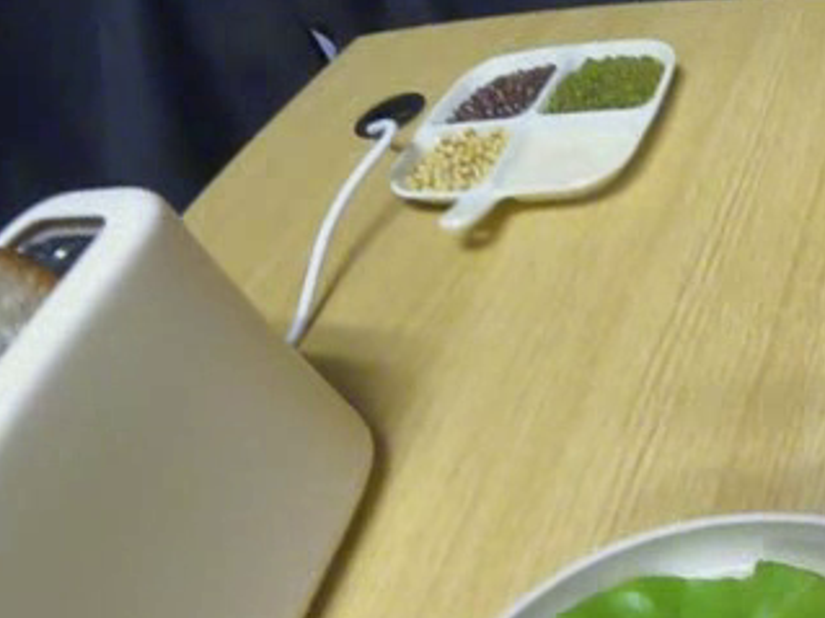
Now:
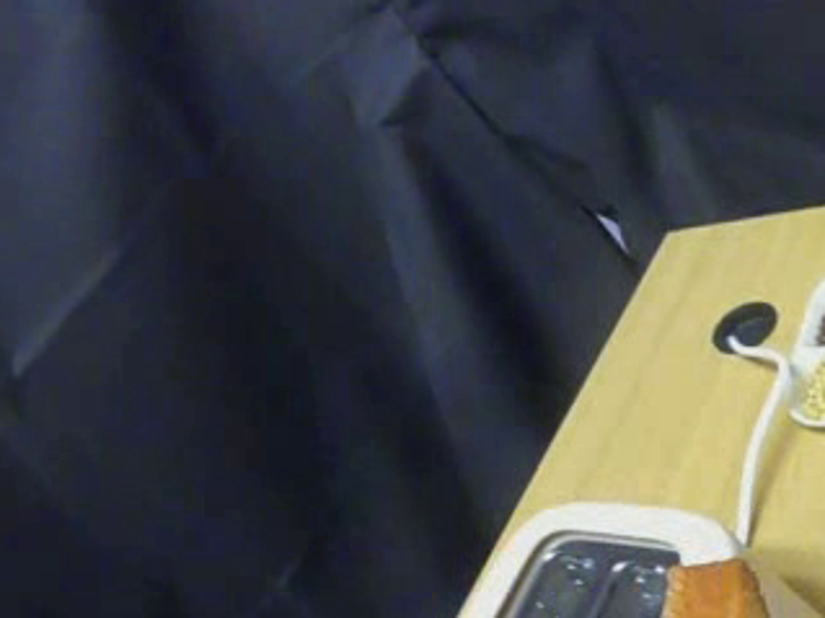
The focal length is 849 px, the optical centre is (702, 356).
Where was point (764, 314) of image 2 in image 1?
[414, 103]
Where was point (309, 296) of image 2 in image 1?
[7, 90]
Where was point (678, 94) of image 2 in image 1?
out of view
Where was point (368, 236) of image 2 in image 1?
[77, 34]
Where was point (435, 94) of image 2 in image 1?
out of view
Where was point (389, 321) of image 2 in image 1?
[80, 124]
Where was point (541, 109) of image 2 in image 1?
out of view
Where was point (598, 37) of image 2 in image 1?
out of view
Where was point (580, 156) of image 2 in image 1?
out of view
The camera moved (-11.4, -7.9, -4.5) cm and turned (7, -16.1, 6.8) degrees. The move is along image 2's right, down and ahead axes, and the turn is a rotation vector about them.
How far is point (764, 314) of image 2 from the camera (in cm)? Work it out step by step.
Match in image 1: (414, 103)
Lens distortion: too large to triangulate
Depth ≈ 68.4 cm
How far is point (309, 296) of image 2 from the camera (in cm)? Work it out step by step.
Match in image 1: (7, 90)
Lens distortion: too large to triangulate
Depth ≈ 90.8 cm
